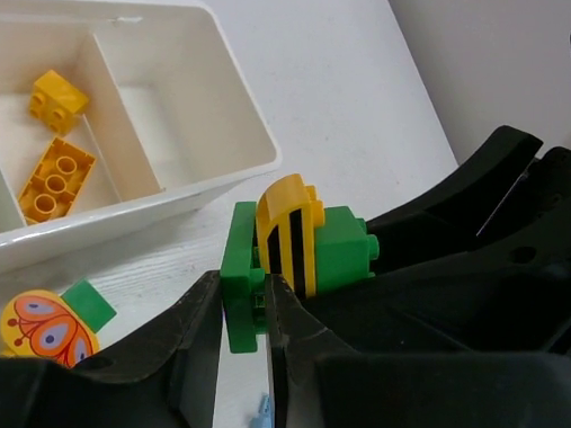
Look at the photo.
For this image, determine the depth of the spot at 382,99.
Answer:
63.3 cm
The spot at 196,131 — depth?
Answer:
37.4 cm
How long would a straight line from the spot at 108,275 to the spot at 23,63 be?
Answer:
15.4 cm
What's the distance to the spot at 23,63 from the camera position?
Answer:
28.9 cm
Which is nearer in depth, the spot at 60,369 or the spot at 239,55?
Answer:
The spot at 60,369
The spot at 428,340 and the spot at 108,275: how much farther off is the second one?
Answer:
15.1 cm
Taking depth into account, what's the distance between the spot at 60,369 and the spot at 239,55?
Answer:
48.5 cm
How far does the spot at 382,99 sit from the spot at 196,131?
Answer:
34.7 cm
